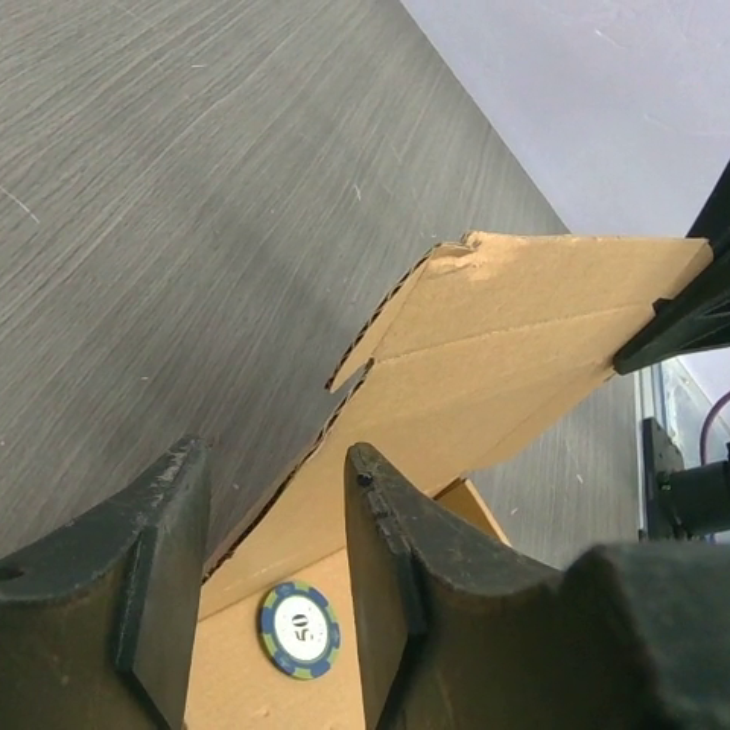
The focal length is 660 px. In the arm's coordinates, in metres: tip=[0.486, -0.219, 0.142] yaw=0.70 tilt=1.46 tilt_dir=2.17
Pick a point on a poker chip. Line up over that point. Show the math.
Poker chip: at (295, 616)
Where the gripper would land: (58, 562)
Error right in the image ≈ 0.108 m
Error up in the image ≈ -0.006 m
Image right, in the arm's axes = (cos(yaw), sin(yaw)) = (cos(0.70), sin(0.70)) = (0.765, 0.644)
Image up, in the arm's axes = (-sin(yaw), cos(yaw)) = (-0.644, 0.765)
Move = error right * image right + error up * image up = 0.108 * (0.765, 0.644) + (-0.006) * (-0.644, 0.765) = (0.086, 0.065) m
Target = tip + move = (0.486, -0.219) + (0.086, 0.065) = (0.572, -0.154) m
Distance to move = sqrt(0.086^2 + 0.065^2) = 0.108 m
Lined up already (within 0.02 m)? 0.108 >= 0.02, so no
